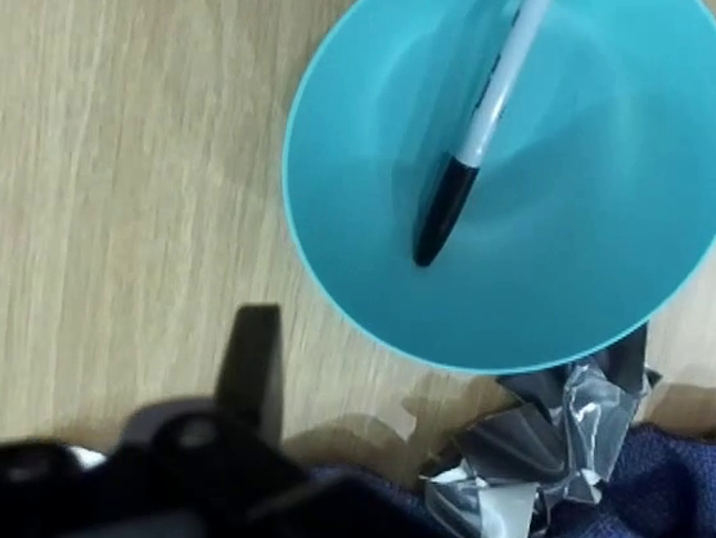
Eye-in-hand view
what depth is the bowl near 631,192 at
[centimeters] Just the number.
39.3

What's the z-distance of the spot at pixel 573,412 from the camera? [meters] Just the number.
0.395

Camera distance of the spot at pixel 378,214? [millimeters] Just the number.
382

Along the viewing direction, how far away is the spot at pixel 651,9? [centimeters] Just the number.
34.6

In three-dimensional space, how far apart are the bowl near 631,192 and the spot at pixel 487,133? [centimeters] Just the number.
7.5

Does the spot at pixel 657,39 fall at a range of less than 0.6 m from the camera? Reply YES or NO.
YES

